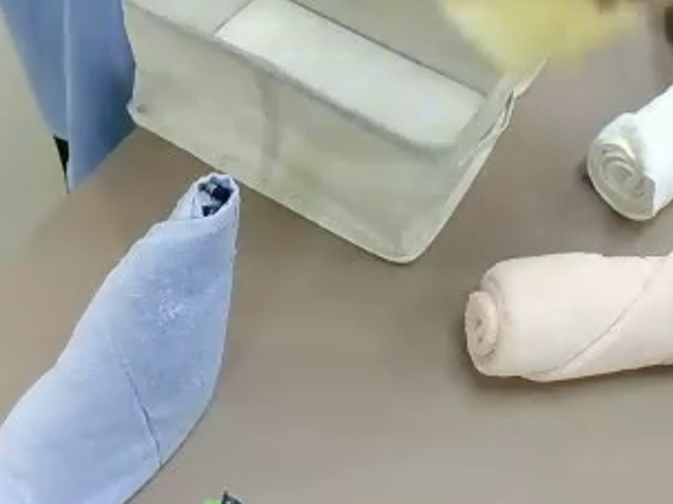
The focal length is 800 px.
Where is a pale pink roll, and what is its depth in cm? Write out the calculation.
Position in the image: (563, 317)
Endpoints: (605, 258), (618, 370)
Size in pixels = √((618 - 605)² + (370 - 258)²) = 113 px
Physical size ≈ 8.3 cm
Depth = focal length · physical size / size in pixels = 800 · 8.3 / 113 = 58.8 cm
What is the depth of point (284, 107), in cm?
53.9
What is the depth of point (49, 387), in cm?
42.9
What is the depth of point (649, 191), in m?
0.648
